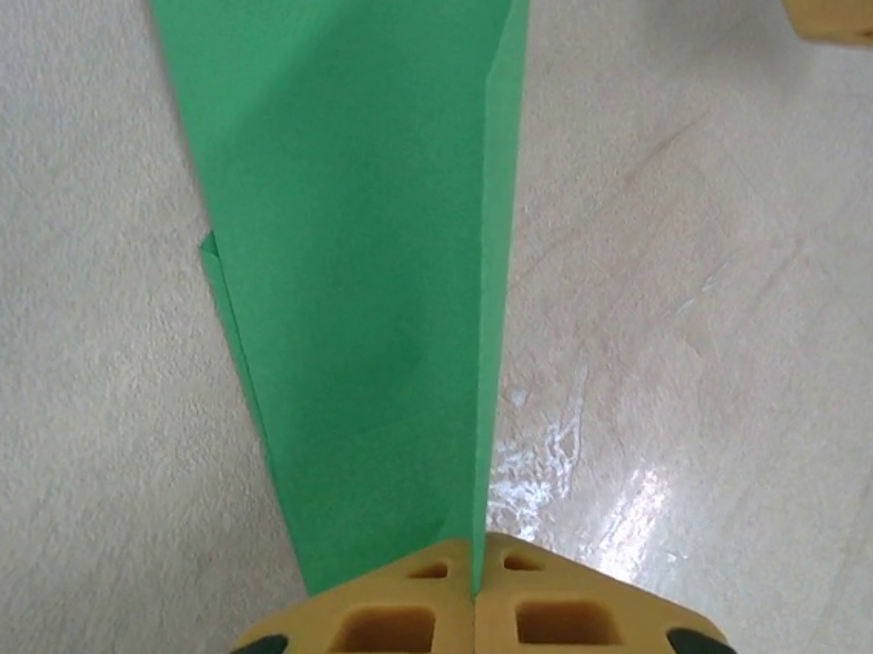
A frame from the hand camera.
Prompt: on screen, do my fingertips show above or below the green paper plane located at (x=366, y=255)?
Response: below

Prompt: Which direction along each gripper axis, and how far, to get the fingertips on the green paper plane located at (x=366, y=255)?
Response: left: 0.021 m, up: 0.035 m, forward: 0.046 m

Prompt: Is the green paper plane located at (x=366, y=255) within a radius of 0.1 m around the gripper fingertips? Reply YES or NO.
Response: YES

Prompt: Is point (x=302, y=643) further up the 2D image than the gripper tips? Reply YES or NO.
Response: NO

